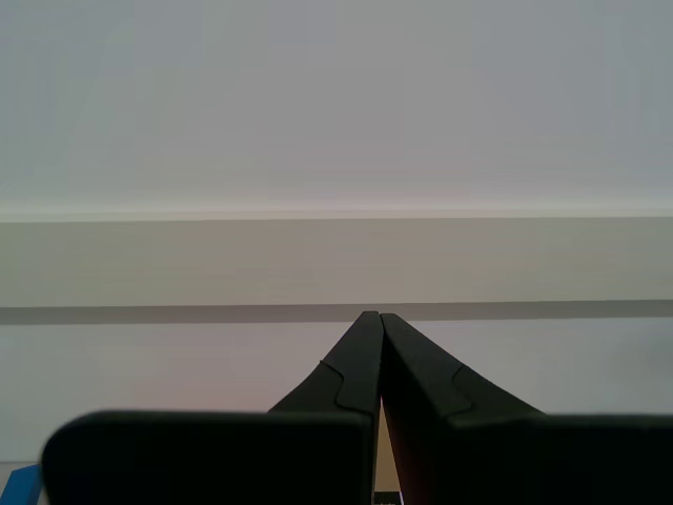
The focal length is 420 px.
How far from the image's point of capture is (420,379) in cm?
6.9

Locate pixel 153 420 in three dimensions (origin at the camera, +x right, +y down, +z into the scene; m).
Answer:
(-0.016, 0.014, 0.034)

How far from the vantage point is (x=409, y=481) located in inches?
2.97

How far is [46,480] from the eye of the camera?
3.5 cm

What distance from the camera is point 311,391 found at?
0.063 metres

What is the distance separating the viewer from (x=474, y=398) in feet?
0.204

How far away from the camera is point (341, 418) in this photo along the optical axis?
0.035m

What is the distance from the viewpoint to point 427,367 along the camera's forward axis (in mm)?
73

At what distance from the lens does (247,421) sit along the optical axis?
0.112ft

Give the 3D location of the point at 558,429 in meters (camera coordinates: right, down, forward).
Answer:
(0.018, 0.015, 0.035)

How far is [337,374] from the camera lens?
69 millimetres
